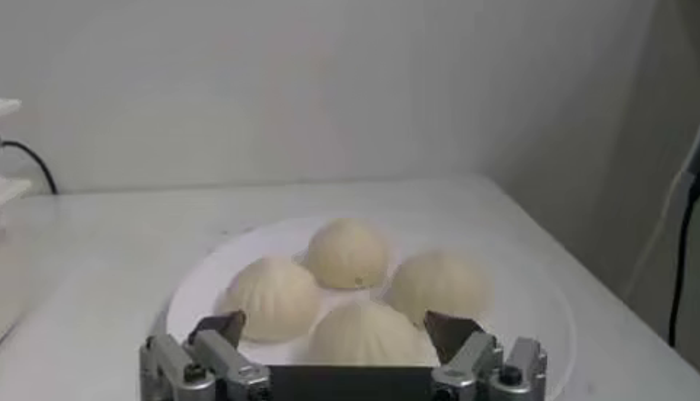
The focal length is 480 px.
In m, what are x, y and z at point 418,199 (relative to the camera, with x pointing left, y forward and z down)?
(-0.095, 0.687, -0.001)

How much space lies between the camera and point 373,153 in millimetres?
694

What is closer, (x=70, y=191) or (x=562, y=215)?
(x=70, y=191)

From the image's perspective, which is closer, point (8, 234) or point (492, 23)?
point (8, 234)

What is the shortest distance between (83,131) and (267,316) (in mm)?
446

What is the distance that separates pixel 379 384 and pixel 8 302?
0.365 meters

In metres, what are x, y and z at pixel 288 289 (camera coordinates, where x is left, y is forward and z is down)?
(0.049, 0.373, 0.071)

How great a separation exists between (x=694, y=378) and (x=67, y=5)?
74.8cm

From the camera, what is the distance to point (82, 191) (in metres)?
0.664

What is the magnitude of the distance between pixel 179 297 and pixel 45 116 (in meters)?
0.406

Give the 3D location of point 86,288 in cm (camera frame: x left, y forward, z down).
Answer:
(25.9, 44.6, 8.6)

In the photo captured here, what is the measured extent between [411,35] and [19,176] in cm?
58.2

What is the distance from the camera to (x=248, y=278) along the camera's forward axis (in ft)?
1.256

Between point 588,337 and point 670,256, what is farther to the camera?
point 670,256

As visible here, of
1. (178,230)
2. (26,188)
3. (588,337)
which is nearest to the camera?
(26,188)

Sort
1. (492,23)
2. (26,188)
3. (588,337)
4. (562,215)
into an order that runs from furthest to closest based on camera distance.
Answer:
(562,215), (492,23), (588,337), (26,188)

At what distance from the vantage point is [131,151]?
2.133 ft

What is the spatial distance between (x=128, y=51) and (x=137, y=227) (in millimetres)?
230

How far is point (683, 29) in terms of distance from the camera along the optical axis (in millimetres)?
676

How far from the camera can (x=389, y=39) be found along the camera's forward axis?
2.075ft

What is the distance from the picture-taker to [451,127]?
692 mm

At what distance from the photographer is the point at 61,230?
0.555 meters

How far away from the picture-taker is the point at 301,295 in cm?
37.7
